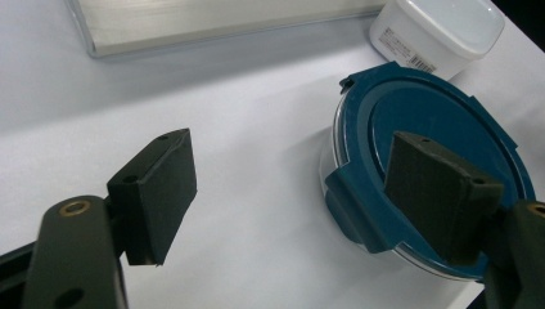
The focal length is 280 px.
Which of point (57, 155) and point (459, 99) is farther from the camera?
point (459, 99)

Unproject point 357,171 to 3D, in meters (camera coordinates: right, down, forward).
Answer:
(0.046, 0.010, 0.149)

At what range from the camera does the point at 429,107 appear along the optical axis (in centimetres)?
19.1

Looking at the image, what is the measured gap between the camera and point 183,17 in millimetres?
238

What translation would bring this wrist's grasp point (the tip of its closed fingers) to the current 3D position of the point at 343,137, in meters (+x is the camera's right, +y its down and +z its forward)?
(0.030, -0.016, 0.044)

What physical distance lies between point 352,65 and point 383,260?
20.0 centimetres

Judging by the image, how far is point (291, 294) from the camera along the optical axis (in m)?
0.177

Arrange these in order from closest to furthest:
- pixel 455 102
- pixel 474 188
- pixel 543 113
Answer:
pixel 474 188, pixel 455 102, pixel 543 113

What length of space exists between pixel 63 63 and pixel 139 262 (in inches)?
7.59

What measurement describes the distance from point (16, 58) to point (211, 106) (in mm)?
135

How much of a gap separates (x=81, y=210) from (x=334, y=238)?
0.172m

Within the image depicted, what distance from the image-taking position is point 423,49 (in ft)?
0.902

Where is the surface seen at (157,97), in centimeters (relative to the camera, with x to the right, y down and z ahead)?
(-8.7, -4.3, 21.1)

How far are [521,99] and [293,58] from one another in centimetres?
32.9

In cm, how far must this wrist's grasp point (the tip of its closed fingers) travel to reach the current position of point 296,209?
9.9

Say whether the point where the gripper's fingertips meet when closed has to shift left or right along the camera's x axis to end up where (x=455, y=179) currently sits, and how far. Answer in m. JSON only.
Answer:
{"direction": "right", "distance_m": 0.040}

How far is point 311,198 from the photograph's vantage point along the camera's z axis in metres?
0.213

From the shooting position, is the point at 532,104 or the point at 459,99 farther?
the point at 532,104

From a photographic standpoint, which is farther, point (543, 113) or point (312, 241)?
point (543, 113)

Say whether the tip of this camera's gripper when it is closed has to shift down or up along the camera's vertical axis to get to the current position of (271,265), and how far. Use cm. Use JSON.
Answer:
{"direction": "down", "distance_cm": 6.6}

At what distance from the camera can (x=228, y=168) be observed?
0.204 meters

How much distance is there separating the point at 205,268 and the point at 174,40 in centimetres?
17.9

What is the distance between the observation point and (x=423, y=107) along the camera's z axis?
0.189 meters

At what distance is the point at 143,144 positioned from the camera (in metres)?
0.192

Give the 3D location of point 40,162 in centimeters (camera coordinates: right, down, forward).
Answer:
(-14.0, 0.5, 16.7)

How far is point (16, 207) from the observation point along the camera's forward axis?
0.504 feet

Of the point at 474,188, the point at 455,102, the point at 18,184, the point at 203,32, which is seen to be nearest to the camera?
the point at 474,188
